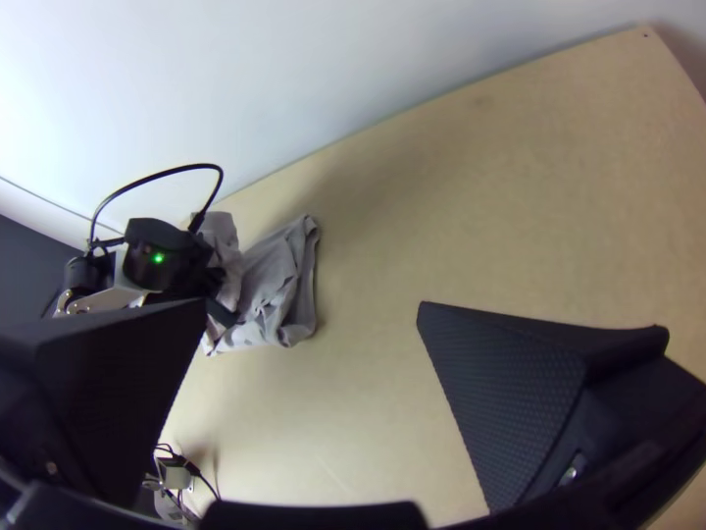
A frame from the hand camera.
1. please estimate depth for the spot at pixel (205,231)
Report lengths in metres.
Approximately 0.455m
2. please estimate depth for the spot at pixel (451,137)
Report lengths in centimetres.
Approximately 42.4cm
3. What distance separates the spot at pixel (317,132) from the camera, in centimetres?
Approximately 59.3cm
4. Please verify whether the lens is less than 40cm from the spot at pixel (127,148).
No
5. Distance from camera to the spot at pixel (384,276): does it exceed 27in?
No
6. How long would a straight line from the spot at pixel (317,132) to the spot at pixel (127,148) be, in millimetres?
Approximately 448mm
